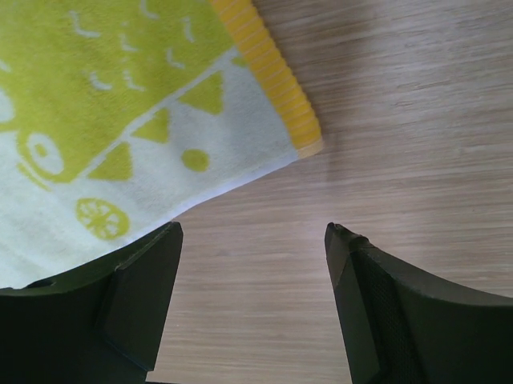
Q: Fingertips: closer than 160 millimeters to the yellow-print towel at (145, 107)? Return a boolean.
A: true
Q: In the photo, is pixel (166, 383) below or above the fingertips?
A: below
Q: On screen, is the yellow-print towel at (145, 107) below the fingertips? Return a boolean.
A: false
